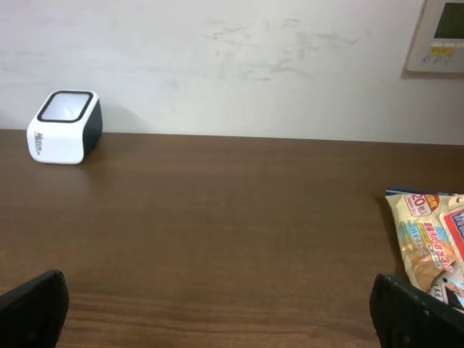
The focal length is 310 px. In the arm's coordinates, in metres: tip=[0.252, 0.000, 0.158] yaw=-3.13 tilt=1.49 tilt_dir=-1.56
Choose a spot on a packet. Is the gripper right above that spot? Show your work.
Packet: at (462, 232)
Where the gripper would land: below the image
Offset right in the image ≈ 0.253 m
Offset up in the image ≈ 0.187 m
Image right, in the arm's axes = (cos(yaw), sin(yaw)) = (cos(-3.13), sin(-3.13)) = (-1.000, -0.012)
Image up, in the arm's axes = (-sin(yaw), cos(yaw)) = (0.012, -1.000)
Move = offset right × image right + offset up × image up = 0.253 × (-1.000, -0.012) + 0.187 × (0.012, -1.000) = (-0.251, -0.190) m
New position = tip + move = (0.252, 0.000) + (-0.251, -0.190) = (0.001, -0.190) m
Distance to move = √((-0.251)² + (-0.190)²) = 0.315 m
Lined up (within 0.02 m)? 0.315 ≥ 0.02, so no
